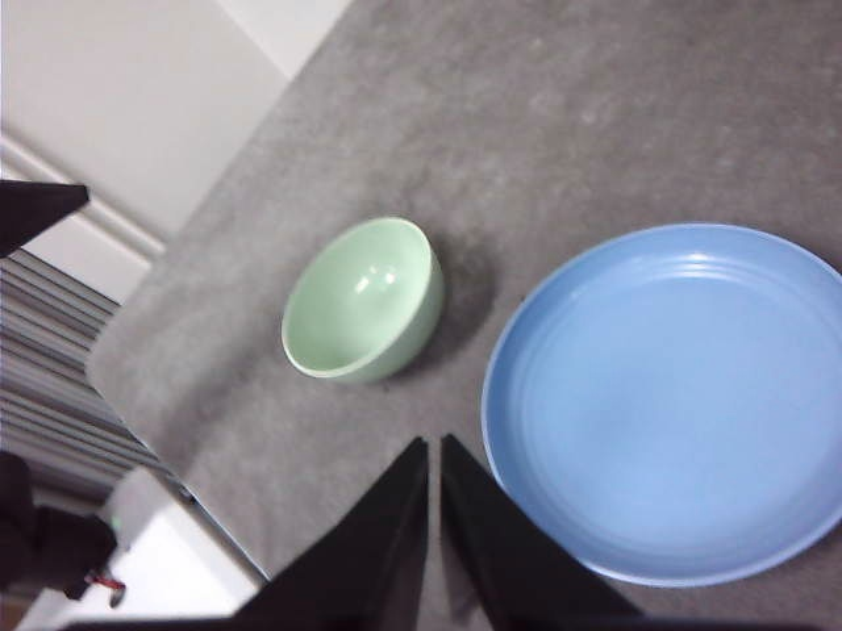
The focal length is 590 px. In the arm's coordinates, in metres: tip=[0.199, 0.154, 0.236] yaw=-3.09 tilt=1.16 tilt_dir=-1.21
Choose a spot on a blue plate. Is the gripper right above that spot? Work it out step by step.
Blue plate: pixel (662, 395)
Where the gripper would land: below the picture
Gap right in the picture ≈ 0.012 m
Gap up in the picture ≈ 0.118 m
Picture right, in the arm's axes = (cos(yaw), sin(yaw)) = (cos(-3.09), sin(-3.09)) = (-0.999, -0.052)
Picture up, in the arm's axes = (-sin(yaw), cos(yaw)) = (0.052, -0.999)
Move = gap right · picture right + gap up · picture up = 0.012 · (-0.999, -0.052) + 0.118 · (0.052, -0.999) = (-0.006, -0.119) m
Target = tip + move = (0.199, 0.154) + (-0.006, -0.119) = (0.193, 0.035) m
Length of the move = √((-0.006)² + (-0.119)²) = 0.119 m
Lined up (within 0.02 m)? 0.119 ≥ 0.02, so no
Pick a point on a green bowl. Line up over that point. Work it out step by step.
Green bowl: pixel (363, 305)
Where the gripper would land: below the picture
Gap right in the picture ≈ -0.197 m
Gap up in the picture ≈ 0.265 m
Picture right, in the arm's axes = (cos(yaw), sin(yaw)) = (cos(-3.09), sin(-3.09)) = (-0.999, -0.052)
Picture up, in the arm's axes = (-sin(yaw), cos(yaw)) = (0.052, -0.999)
Move = gap right · picture right + gap up · picture up = -0.197 · (-0.999, -0.052) + 0.265 · (0.052, -0.999) = (0.211, -0.254) m
Target = tip + move = (0.199, 0.154) + (0.211, -0.254) = (0.410, -0.100) m
Length of the move = √(0.211² + (-0.254)²) = 0.330 m
Lined up before moving (within 0.02 m)? 0.330 ≥ 0.02, so no
